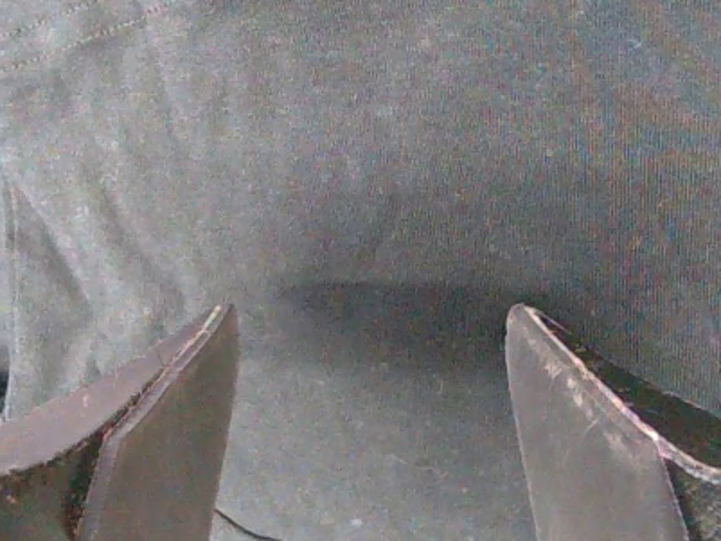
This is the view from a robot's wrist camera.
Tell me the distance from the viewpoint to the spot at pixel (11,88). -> Looks like 0.17 m.
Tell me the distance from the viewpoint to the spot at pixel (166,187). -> Looks like 0.17 m.
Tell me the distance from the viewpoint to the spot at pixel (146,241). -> Looks like 0.18 m.
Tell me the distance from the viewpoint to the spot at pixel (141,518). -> Looks like 0.09 m.
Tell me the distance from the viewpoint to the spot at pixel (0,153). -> Looks like 0.18 m.
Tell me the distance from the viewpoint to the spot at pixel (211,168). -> Looks like 0.16 m.
